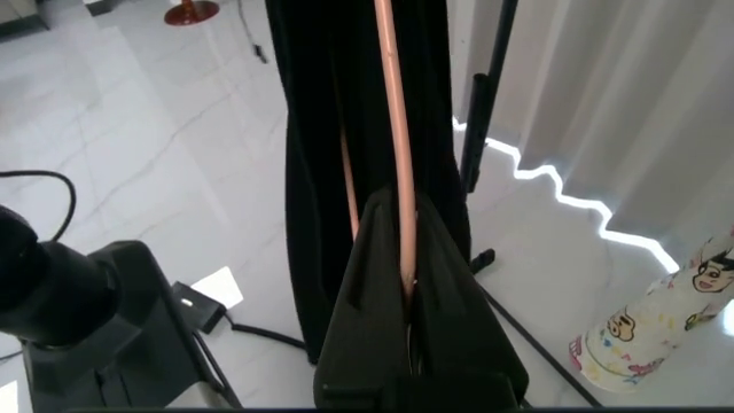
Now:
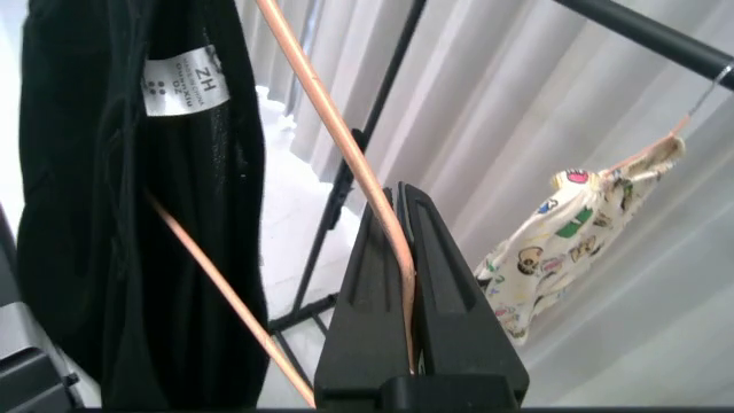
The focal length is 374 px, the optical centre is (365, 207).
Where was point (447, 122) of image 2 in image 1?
[594, 19]
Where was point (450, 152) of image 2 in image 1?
[604, 58]
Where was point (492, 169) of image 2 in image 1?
[678, 64]
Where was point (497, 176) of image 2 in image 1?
[688, 72]
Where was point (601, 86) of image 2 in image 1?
out of view
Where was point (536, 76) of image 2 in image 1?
out of view
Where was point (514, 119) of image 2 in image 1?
out of view
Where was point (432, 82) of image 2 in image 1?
out of view
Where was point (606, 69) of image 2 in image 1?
out of view
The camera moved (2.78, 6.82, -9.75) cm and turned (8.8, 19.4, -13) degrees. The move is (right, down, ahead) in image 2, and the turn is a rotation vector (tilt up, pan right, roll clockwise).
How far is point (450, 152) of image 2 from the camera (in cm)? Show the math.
Same point in image 1: (604, 58)
Lens distortion: small
Corrected for the turn = (604, 58) rotated by (-8.8, -19.4, 13) degrees = (464, 171)
Parallax in y = 171 - 152 = 19 px
Pixels from centre = 171 - 207 = -36 px
Depth = (focal length * move down - pixels from centre * move ahead) / parallax = (374 * 6.82 - (-36) * (-9.75)) / 19 = (2550.68 - 351) / 19 = 2199.68 / 19 = 115.8 cm
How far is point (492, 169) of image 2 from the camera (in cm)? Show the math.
Same point in image 1: (678, 64)
Lens distortion: small
Corrected for the turn = (678, 64) rotated by (-8.8, -19.4, 13) degrees = (512, 192)
Parallax in y = 192 - 169 = 23 px
Pixels from centre = 192 - 207 = -15 px
Depth = (focal length * move down - pixels from centre * move ahead) / parallax = (374 * 6.82 - (-15) * (-9.75)) / 23 = (2550.68 - 146.25) / 23 = 2404.43 / 23 = 104.5 cm
